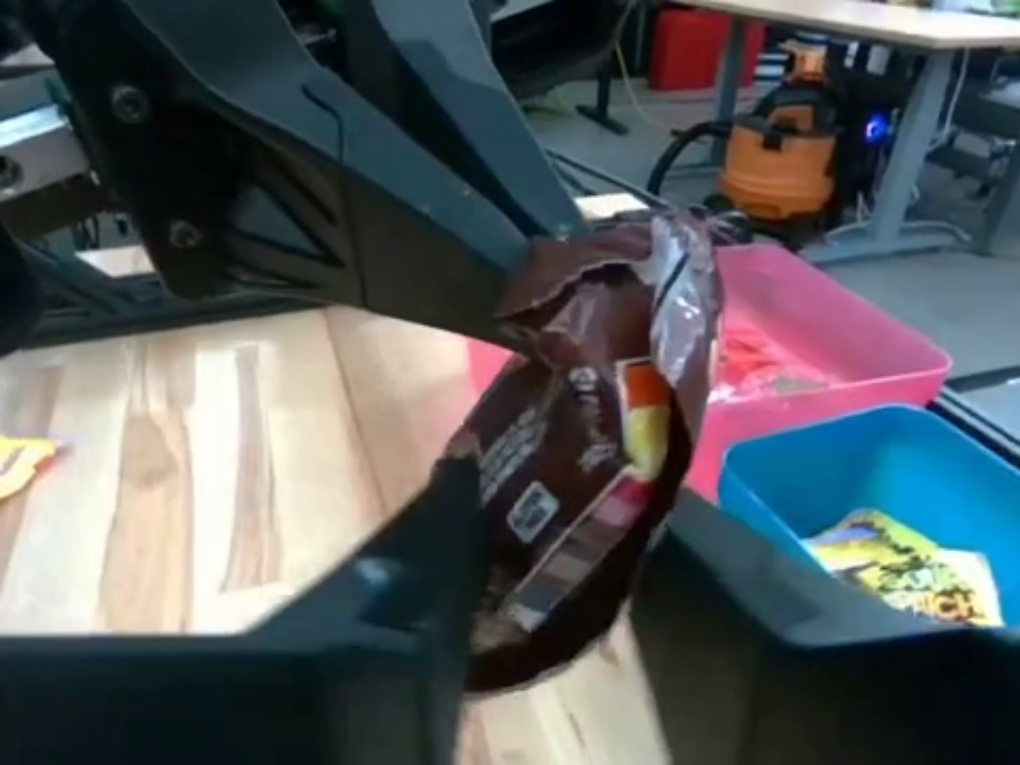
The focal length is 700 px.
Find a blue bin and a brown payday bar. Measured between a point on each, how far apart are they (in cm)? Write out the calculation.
Blue bin: pixel (887, 460), depth ≈ 36.3 cm
Brown payday bar: pixel (579, 428), depth ≈ 8.4 cm
Offset across the image ≈ 20.0 cm
Depth offset = 36.3 - 8.4 = 27.9 cm
Distance = sqrt(offset across the image^2 + depth offset^2) = sqrt(20.0^2 + 27.9^2) = 34.3 cm
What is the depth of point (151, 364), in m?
0.499
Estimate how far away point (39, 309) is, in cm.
12.9
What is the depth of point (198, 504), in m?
0.378
